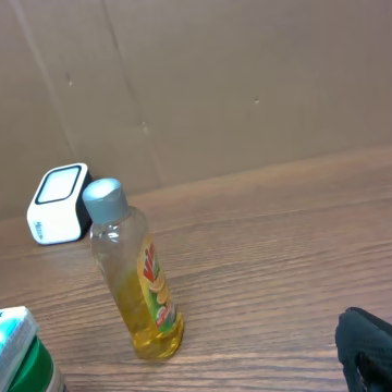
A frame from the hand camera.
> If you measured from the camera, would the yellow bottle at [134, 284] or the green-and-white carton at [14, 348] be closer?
The green-and-white carton
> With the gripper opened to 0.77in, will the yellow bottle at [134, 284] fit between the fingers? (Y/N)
N
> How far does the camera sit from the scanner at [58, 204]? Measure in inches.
Approximately 22in
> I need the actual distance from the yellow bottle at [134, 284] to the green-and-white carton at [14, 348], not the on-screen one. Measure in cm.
Approximately 10cm
